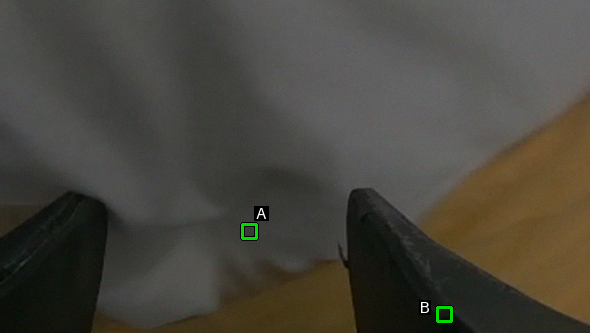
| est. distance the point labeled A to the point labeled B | 9.7 cm |
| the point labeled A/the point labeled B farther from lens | the point labeled A |
